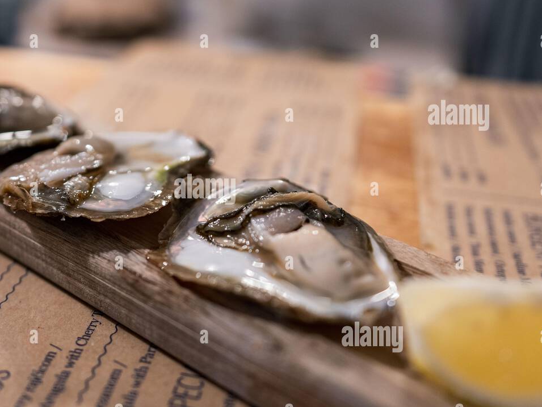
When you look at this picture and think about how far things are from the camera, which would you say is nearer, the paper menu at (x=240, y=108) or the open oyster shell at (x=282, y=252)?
The open oyster shell
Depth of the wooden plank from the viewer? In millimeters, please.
About 283 mm
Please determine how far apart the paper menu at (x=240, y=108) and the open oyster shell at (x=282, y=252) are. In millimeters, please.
About 275 mm
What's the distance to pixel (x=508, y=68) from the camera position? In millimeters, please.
About 721 mm
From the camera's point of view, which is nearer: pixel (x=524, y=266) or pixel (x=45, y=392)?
Pixel (x=45, y=392)
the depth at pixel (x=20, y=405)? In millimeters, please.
About 285 mm
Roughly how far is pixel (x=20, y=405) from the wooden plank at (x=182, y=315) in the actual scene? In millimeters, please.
About 64 mm
